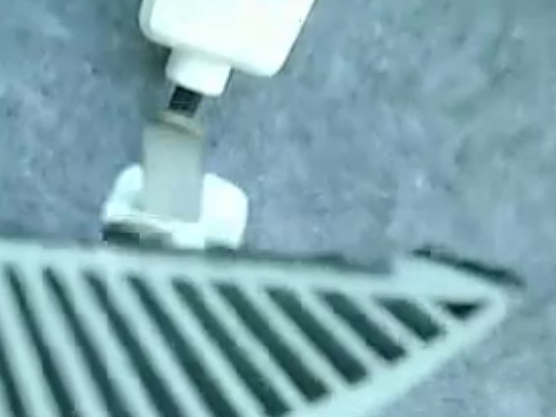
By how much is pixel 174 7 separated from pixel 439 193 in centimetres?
7.2

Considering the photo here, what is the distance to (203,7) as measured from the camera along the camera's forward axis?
154mm

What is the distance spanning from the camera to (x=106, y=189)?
188 mm

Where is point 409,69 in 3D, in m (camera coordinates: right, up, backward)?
(0.026, 0.028, -0.183)

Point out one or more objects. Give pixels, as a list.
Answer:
- small white plug (166, 203)

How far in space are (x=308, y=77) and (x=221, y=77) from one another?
0.071 ft

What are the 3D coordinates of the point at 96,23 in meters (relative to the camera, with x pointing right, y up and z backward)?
(-0.035, 0.036, -0.174)

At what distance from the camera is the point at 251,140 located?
186 millimetres

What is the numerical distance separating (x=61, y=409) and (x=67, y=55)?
0.400 ft

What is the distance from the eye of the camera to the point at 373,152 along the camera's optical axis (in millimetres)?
189

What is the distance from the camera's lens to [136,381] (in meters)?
0.07

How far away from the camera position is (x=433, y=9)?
0.18 metres

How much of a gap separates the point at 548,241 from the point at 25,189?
0.11 meters

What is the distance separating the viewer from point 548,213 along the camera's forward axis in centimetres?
19.7

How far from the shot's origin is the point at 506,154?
0.628ft
